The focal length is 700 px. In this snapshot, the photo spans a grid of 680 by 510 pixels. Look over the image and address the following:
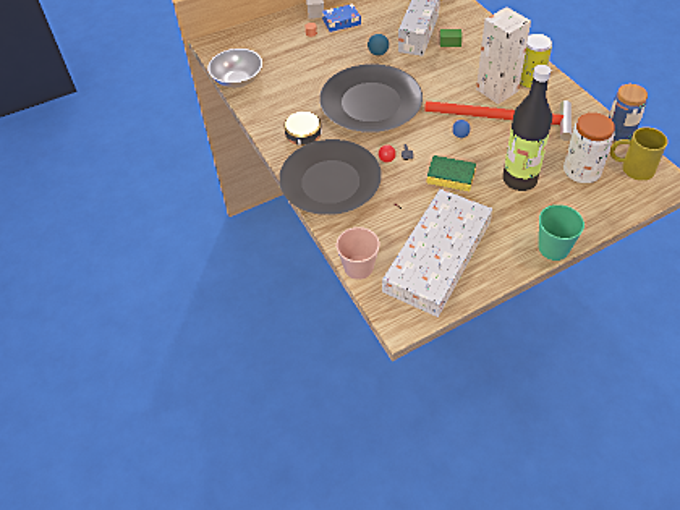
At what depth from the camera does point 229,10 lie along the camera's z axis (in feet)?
6.067

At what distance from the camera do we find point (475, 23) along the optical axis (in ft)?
6.071

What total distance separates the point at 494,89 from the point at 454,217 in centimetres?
42.0

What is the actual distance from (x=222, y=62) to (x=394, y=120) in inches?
19.04

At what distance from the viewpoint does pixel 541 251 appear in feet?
4.541

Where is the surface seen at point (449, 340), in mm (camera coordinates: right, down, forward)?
(330, 250, 2138)

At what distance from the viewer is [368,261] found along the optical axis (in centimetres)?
131.8

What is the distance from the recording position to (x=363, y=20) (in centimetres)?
188.2

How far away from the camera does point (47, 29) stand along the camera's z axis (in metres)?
2.643

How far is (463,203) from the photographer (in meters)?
1.419

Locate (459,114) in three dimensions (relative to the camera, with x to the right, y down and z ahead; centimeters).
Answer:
(28.3, -33.5, 162.7)

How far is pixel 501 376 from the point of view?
2063 mm

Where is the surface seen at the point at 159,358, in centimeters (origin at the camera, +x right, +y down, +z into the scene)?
(-53.3, 29.9, 215.5)

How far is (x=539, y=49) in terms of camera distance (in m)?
1.583
